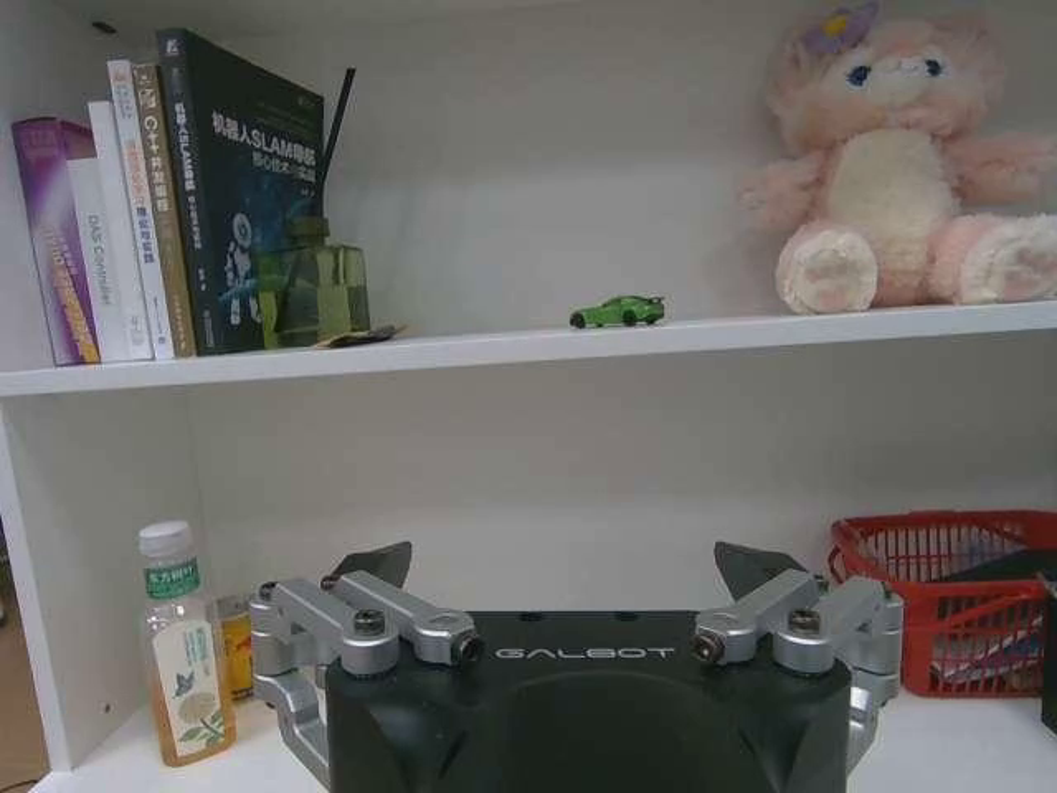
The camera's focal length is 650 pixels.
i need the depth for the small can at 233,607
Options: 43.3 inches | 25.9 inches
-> 25.9 inches
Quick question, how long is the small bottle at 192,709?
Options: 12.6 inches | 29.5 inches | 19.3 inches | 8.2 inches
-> 8.2 inches
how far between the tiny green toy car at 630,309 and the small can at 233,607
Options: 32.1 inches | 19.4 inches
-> 19.4 inches
